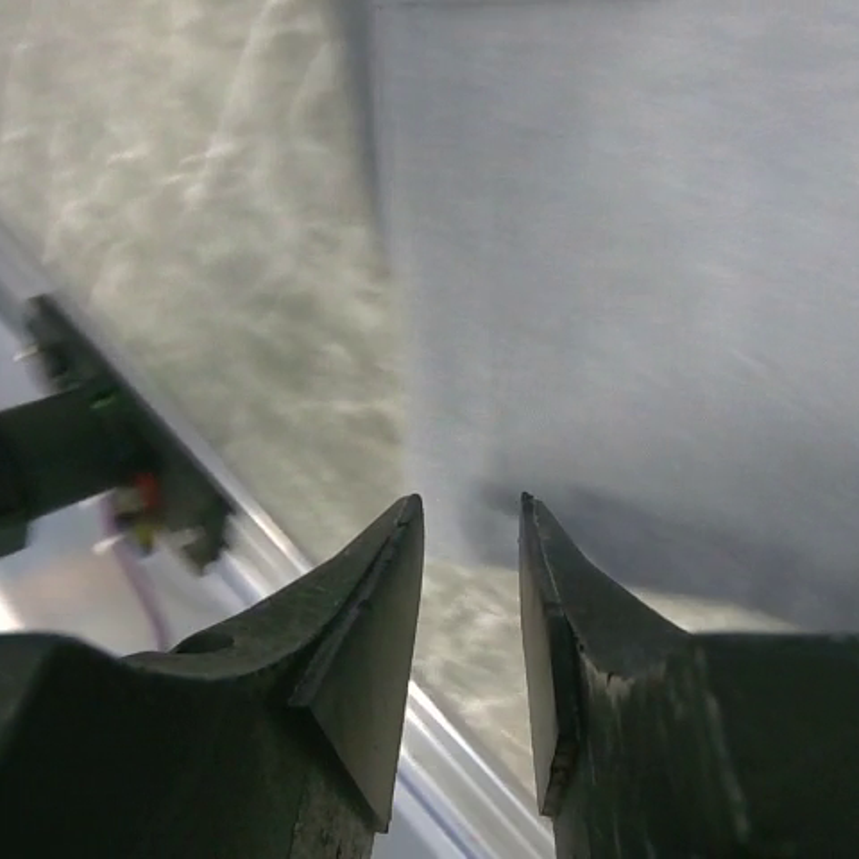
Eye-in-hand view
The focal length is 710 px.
**Looking down the gripper's axis, how far ahead of the tips is the grey cloth near x=720, y=249?**
About 6.0 cm

**Tell me the sideways distance I'd have to cover to line up with the grey cloth near x=720, y=249.**
Right by 6.0 cm

